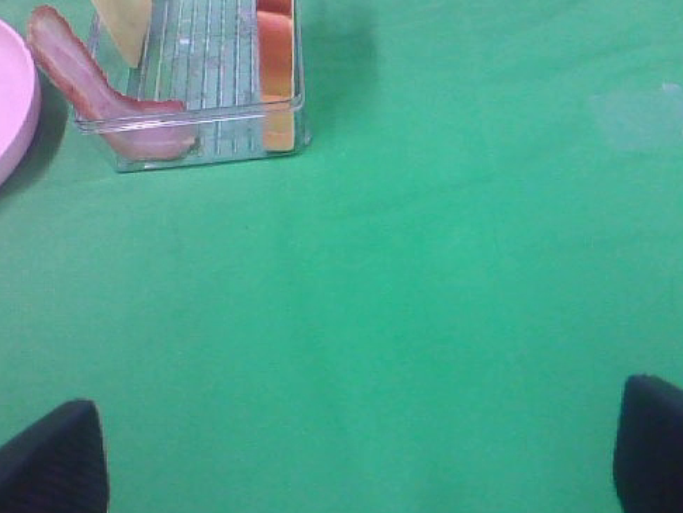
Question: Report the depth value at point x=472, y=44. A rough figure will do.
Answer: 47 centimeters.

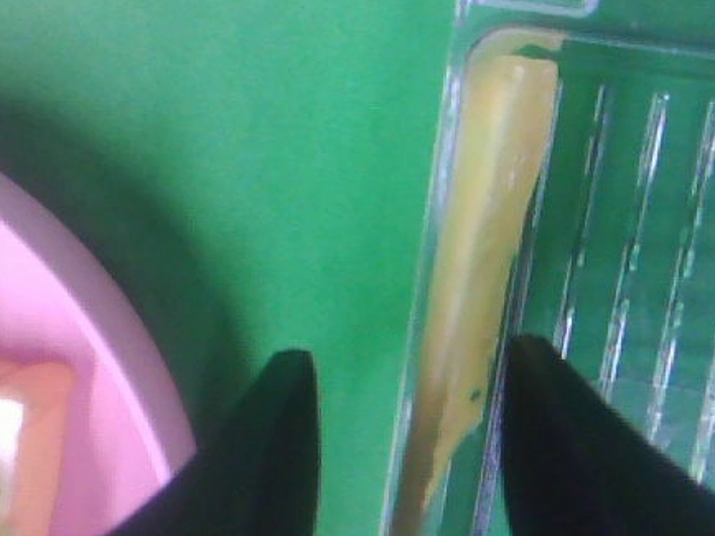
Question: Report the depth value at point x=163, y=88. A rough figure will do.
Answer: 19 centimeters.

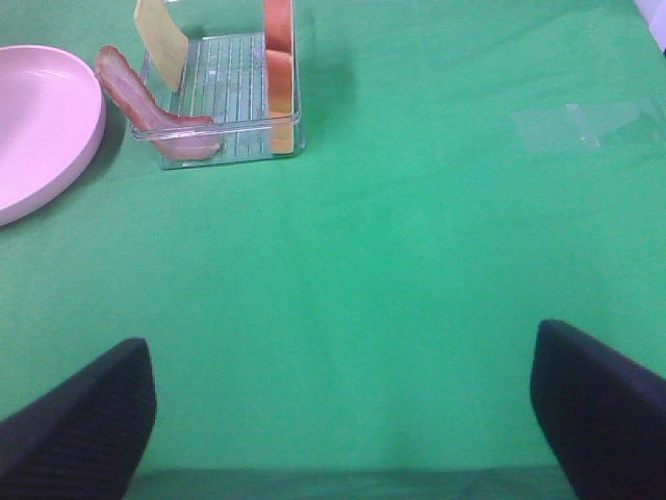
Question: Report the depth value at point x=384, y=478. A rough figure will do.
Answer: 29 centimeters.

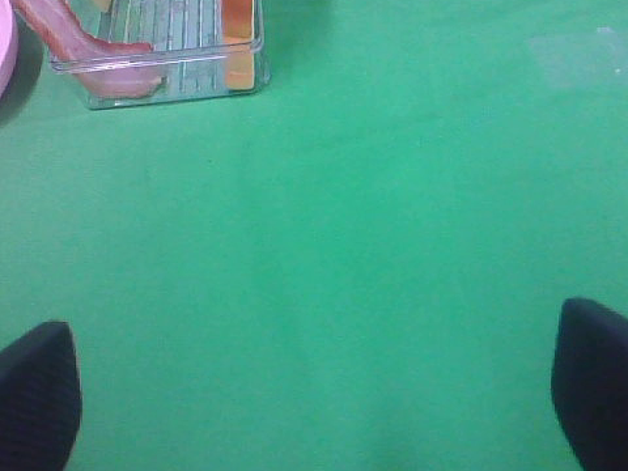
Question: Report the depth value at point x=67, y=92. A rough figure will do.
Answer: 44 centimeters.

